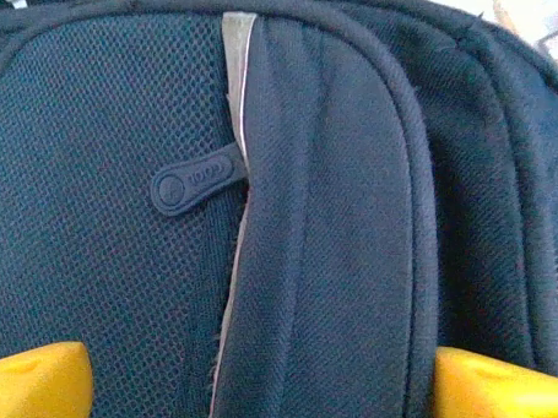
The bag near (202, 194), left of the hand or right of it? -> I'm going with left.
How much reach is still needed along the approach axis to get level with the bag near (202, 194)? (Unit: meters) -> The bag near (202, 194): 0.041 m.
